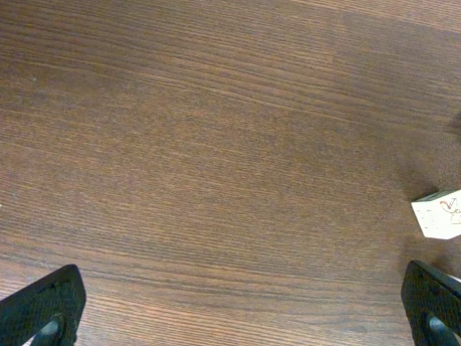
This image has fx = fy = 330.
Ignoring left-right and up-down, how far ahead of the fingers along the gripper's pointing direction is the cream cube seen at (x=444, y=210)? -> approx. 134 millimeters
Would you say the cream cube seen at (x=444, y=210) is left or right of the gripper? -> right
